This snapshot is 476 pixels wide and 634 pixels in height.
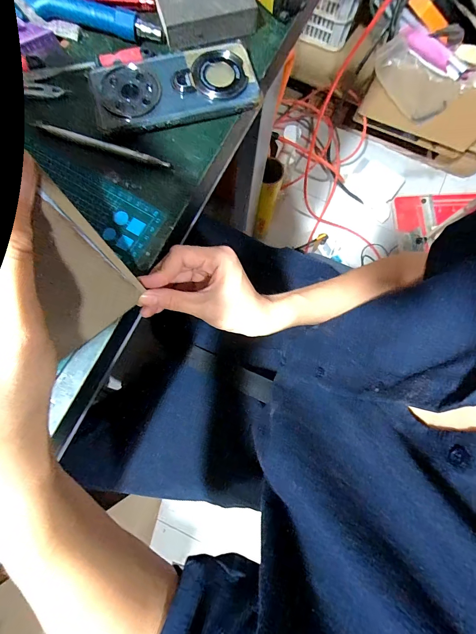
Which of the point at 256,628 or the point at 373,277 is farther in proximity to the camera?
the point at 373,277

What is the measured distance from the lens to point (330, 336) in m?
0.324

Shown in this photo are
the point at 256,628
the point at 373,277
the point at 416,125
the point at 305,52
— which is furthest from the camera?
the point at 305,52

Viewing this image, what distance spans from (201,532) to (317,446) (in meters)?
0.915

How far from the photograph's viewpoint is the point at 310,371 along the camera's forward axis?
0.325 metres

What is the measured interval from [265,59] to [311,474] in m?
0.418

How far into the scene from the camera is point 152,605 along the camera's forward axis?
0.199 metres

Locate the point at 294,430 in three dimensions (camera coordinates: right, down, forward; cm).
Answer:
(5.2, 10.5, 28.5)

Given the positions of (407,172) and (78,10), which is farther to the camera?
(407,172)

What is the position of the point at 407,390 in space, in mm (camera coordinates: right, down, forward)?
(116, 50, 211)

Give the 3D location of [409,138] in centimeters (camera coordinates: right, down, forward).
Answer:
(56.0, -58.2, 100.6)

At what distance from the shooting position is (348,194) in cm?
116.6

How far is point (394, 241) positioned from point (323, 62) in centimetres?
70.6

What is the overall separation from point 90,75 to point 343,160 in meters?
1.107

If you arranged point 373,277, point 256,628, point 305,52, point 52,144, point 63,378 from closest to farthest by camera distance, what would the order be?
point 256,628 → point 63,378 → point 52,144 → point 373,277 → point 305,52

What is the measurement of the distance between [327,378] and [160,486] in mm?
321

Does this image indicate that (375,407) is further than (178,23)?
No

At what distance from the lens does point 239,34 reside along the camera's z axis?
0.335 m

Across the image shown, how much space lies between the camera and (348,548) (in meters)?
0.179

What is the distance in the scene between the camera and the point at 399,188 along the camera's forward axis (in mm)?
1143

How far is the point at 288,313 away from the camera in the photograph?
1.052ft

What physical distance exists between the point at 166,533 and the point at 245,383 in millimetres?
767

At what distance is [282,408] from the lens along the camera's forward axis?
32.9 cm
